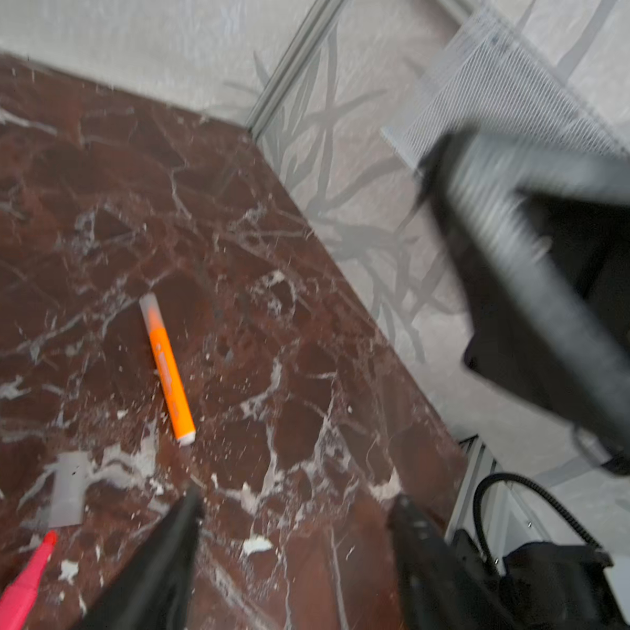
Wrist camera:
- Gripper shoves the loose frosted cap near <69, 492> sideways, camera view: which way does it go, right or left? Return JSON.
- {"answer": "left"}
- To find the slim orange plastic marker pen near <168, 376> in the image after spotting the loose frosted cap near <69, 492>, should I look right or left? Return JSON.
- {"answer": "right"}
- Should a hand pushing the pink-red marker pen near <27, 581> toward the gripper rest on its left side, camera's view? Return JSON.
- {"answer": "yes"}
- Pushing the translucent greyish tube cap near <150, 311> from its right side in the image, would it travel toward the edge or the middle of the photo? Return JSON.
- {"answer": "the edge"}
- If the pink-red marker pen near <27, 581> were perfectly sharp in this shot, would any blur on the translucent greyish tube cap near <150, 311> come from it being in front of the focus or behind the focus? Return JSON.
- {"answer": "behind the focus"}
- If the pink-red marker pen near <27, 581> drifted to the right in the image, would it gain clearance from the slim orange plastic marker pen near <168, 376>? Return JSON.
- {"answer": "no"}
